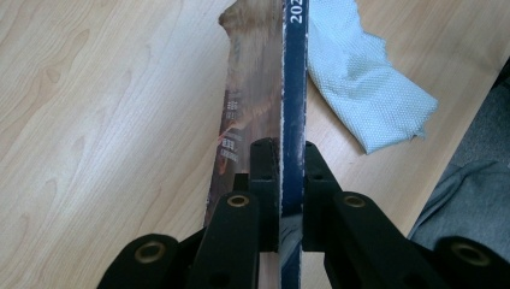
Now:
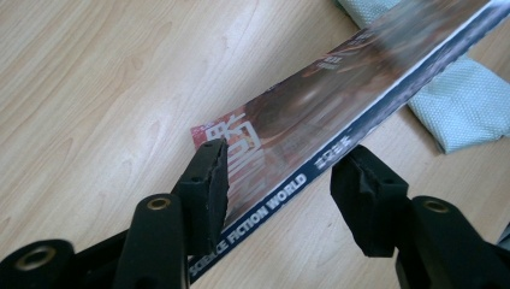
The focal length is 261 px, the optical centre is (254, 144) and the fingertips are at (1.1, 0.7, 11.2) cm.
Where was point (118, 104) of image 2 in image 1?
[35, 120]
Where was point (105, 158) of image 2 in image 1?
[25, 178]
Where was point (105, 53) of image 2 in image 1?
[14, 65]
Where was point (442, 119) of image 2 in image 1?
[362, 123]
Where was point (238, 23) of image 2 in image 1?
[162, 30]
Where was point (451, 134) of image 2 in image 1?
[370, 136]
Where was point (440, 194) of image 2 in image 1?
[364, 190]
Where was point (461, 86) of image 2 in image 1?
[378, 90]
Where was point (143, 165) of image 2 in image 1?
[69, 183]
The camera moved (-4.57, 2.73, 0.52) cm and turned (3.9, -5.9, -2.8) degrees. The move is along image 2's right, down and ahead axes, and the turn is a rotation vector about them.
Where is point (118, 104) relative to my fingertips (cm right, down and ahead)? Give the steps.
Match in image 1: (35, 120)
Lens distortion: small
Corrected for the turn = (35, 120) rotated by (-3.9, 5.9, 2.8) degrees = (79, 130)
Disparity in x = 79 - 118 = -39 px
Pixels from centre = 79 - 254 = -175 px
Depth = (focal length * move right - pixels from centre * move ahead) / disparity = (261 * (-4.57) - (-175) * 0.52) / (-39) = (-1192.77 - (-91)) / (-39) = -1101.77 / (-39) = 28.3 cm
Right of the camera = (x - centre x) * depth / focal length = (118 - 254) * 28.3 / 261 = -14.7 cm
Down from the camera = (y - centre y) * depth / focal length = (104 - 144) * 28.3 / 261 = -4.3 cm
From the fingertips = (right, down, depth) - fingertips = (-14.7, -4.3, 28.3) - (1.1, 0.7, 11.2) = (-15.8, -5.0, 17.1) cm
If I closed now, would that point be between the fingertips? no
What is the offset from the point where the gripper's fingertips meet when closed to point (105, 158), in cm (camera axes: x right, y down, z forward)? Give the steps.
Match in image 1: (25, 178)
Lens distortion: small
Corrected for the turn = (25, 178) rotated by (-3.9, 5.9, 2.8) degrees = (65, 183)
Disparity in x = 65 - 105 = -40 px
Pixels from centre = 65 - 254 = -189 px
Depth = (focal length * move right - pixels from centre * move ahead) / disparity = (261 * (-4.57) - (-189) * 0.52) / (-40) = (-1192.77 - (-98.28)) / (-40) = -1094.49 / (-40) = 27.4 cm
Right of the camera = (x - centre x) * depth / focal length = (105 - 254) * 27.4 / 261 = -15.6 cm
Down from the camera = (y - centre y) * depth / focal length = (158 - 144) * 27.4 / 261 = 1.5 cm
From the fingertips = (right, down, depth) - fingertips = (-15.6, 1.5, 27.4) - (1.1, 0.7, 11.2) = (-16.7, 0.8, 16.2) cm
If I closed now, would that point be between the fingertips? no
